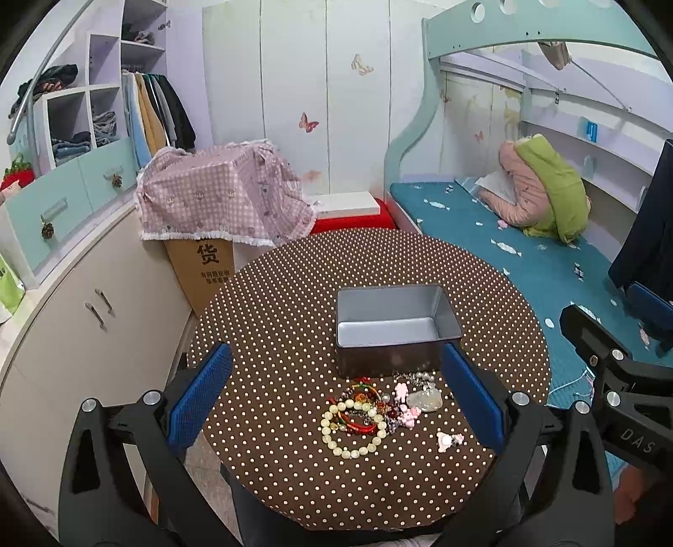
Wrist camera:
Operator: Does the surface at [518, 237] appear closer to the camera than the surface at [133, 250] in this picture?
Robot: no
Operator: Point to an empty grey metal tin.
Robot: [393, 326]
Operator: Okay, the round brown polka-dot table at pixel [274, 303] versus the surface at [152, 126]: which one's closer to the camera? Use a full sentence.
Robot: Comparing the round brown polka-dot table at pixel [274, 303] with the surface at [152, 126], the nearer to the camera is the round brown polka-dot table at pixel [274, 303].
